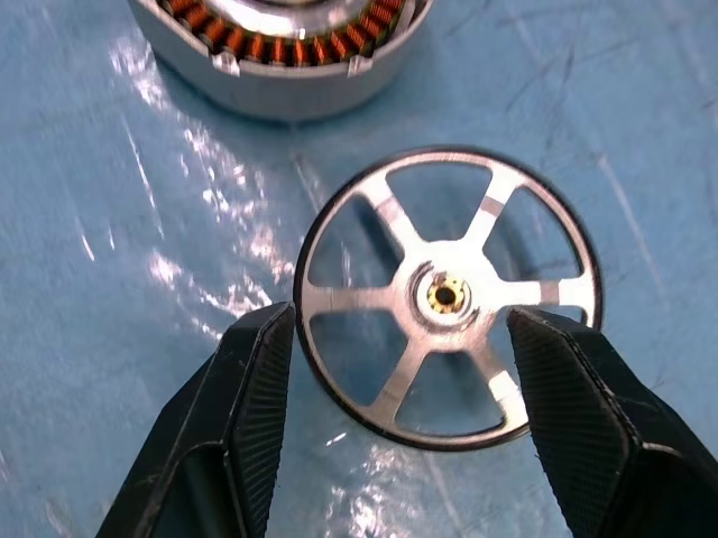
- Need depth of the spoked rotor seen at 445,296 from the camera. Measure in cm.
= 12.2
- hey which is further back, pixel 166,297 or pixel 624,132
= pixel 624,132
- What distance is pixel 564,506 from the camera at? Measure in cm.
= 7.5
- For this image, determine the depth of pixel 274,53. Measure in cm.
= 12.1
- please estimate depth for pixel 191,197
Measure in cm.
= 13.8
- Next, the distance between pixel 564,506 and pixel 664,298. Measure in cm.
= 12.0
